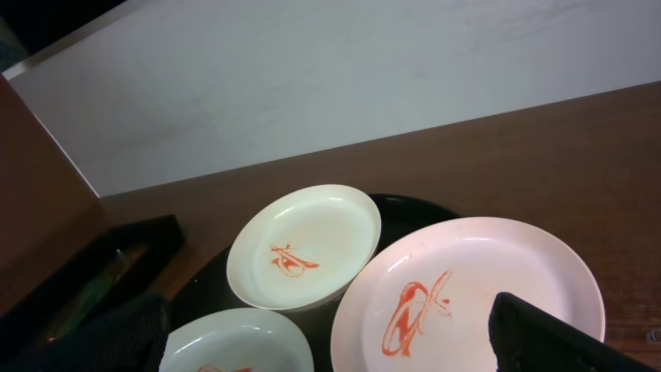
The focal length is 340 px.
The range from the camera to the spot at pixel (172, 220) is 0.550 metres.
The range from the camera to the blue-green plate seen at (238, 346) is 0.309 metres.
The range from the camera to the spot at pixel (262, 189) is 0.626 metres.
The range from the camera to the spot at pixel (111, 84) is 0.752 metres.
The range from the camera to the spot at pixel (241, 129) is 0.721 metres.
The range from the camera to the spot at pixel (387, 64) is 0.570 metres.
